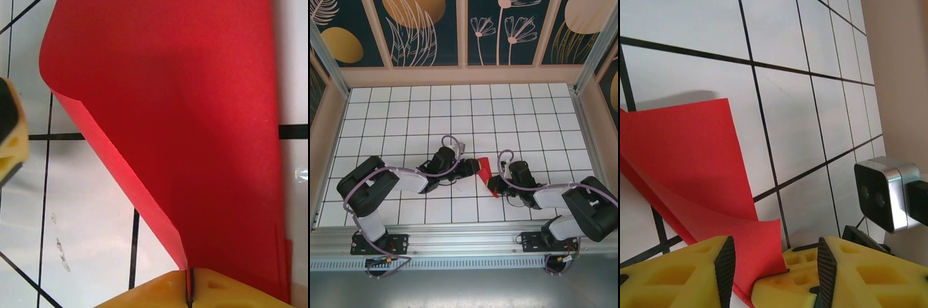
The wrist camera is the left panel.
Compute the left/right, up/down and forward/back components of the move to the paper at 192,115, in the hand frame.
right: 0.1 cm / up: 4.5 cm / forward: 2.9 cm
